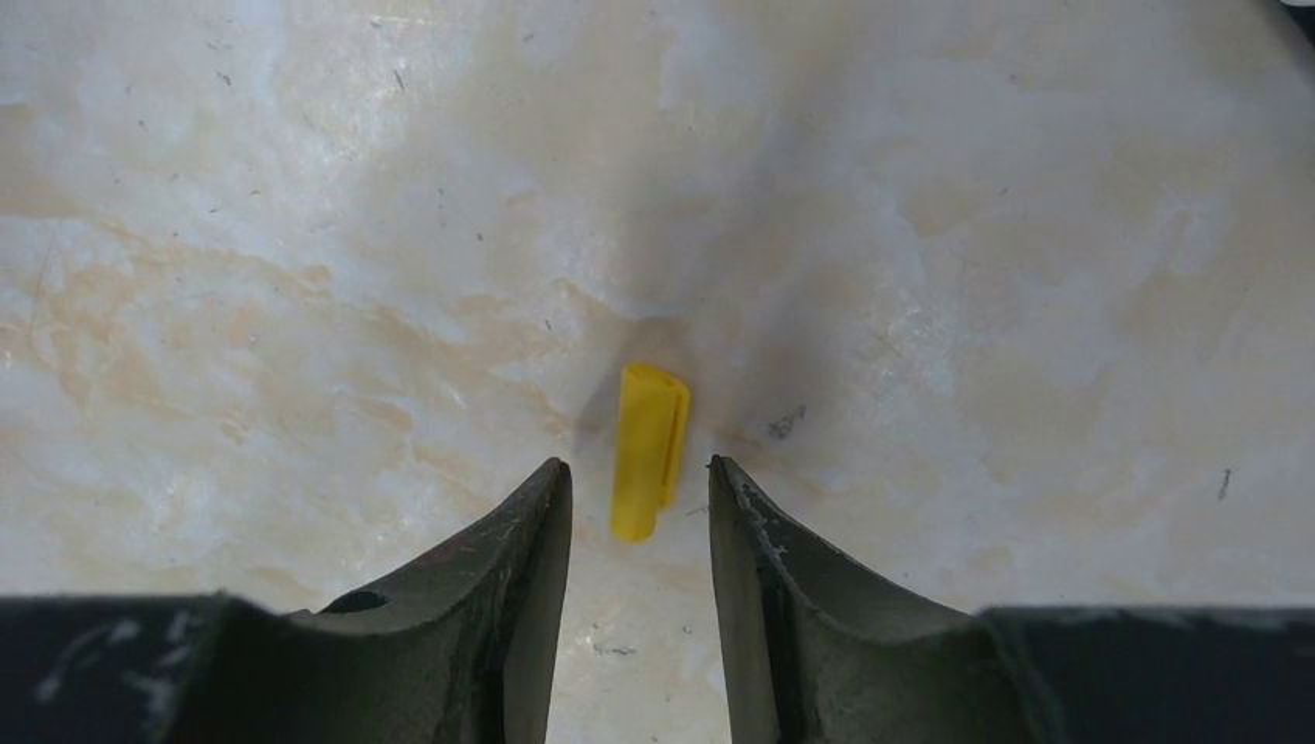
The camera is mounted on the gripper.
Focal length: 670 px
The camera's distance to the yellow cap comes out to 14.3 cm.
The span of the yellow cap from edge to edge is 1.4 cm.
